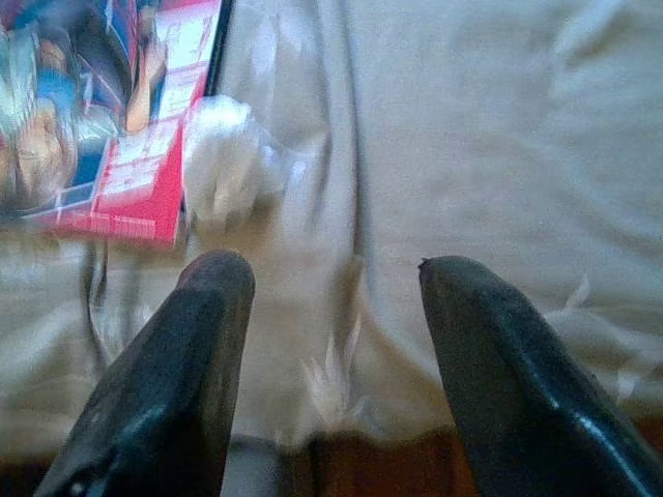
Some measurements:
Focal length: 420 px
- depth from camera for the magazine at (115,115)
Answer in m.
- 0.245 meters.
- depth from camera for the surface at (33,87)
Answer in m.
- 0.247 meters.
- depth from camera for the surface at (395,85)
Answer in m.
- 0.257 meters.
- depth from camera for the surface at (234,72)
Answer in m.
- 0.257 meters.
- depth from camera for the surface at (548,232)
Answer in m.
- 0.241 meters.
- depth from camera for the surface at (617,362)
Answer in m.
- 0.240 meters.
